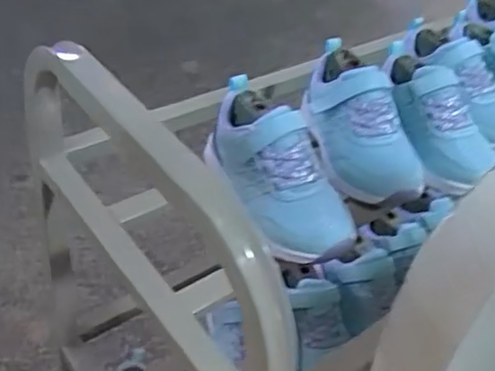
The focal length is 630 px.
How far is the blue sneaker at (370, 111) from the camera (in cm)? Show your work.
Edges: (327, 39), (396, 206)
Real span across the view ≈ 15.3 cm
Apparent span = √((396 - 327)² + (206 - 39)²) = 181 px
Distance = focal length · real span / apparent span = 630 · 15.3 / 181 = 53.3 cm
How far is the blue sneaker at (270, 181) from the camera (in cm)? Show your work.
Edges: (228, 81), (348, 250)
Real span across the view ≈ 15.2 cm
Apparent span = √((348 - 228)² + (250 - 81)²) = 207 px
Distance = focal length · real span / apparent span = 630 · 15.2 / 207 = 46.3 cm
